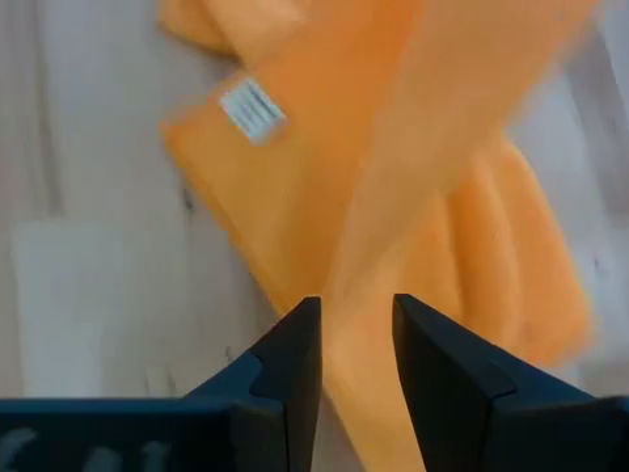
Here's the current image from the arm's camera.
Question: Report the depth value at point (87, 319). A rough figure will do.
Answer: 7 inches

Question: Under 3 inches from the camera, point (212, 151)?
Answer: no

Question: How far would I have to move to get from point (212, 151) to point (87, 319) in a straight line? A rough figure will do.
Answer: 3 inches

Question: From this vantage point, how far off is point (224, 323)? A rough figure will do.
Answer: 7 inches

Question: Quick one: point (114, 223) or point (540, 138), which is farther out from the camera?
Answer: point (540, 138)

